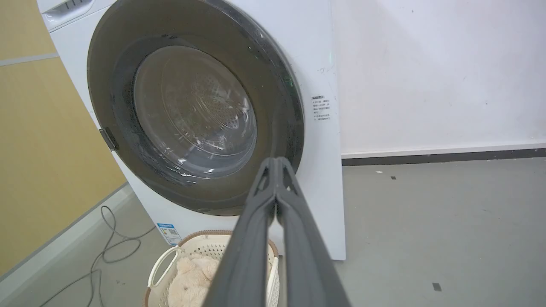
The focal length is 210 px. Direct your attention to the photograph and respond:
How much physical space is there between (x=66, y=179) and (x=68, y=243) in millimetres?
292

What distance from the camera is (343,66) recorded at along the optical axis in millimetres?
800

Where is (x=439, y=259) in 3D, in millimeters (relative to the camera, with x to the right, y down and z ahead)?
(468, 297, 559)

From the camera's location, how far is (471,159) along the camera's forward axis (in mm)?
861

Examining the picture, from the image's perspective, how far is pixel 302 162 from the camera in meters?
0.45

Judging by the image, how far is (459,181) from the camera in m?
0.79

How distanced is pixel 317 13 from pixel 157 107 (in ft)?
1.38

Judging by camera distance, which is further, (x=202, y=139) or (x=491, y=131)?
(x=491, y=131)

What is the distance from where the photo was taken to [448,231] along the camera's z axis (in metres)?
0.62

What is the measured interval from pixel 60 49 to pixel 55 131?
645 mm

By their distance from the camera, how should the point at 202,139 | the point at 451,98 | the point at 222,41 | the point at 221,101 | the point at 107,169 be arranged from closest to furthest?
the point at 222,41
the point at 221,101
the point at 202,139
the point at 451,98
the point at 107,169

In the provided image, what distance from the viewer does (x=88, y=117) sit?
100.2cm

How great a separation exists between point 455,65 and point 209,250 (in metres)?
1.05

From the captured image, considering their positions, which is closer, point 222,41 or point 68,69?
point 222,41

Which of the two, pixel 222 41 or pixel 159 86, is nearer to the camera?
pixel 222 41

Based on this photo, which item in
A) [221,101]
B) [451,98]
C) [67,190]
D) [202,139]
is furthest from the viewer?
[67,190]

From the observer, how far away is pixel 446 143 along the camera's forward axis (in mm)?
848

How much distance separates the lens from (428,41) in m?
0.70

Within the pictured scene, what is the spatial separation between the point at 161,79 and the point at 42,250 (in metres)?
0.98

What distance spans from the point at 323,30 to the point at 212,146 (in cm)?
36.5

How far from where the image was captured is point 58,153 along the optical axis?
34.87 inches

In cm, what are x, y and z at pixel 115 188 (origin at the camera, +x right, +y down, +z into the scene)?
(-85.1, 19.6, 111.6)

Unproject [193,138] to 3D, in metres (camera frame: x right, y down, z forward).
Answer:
(-0.206, -0.037, 0.550)
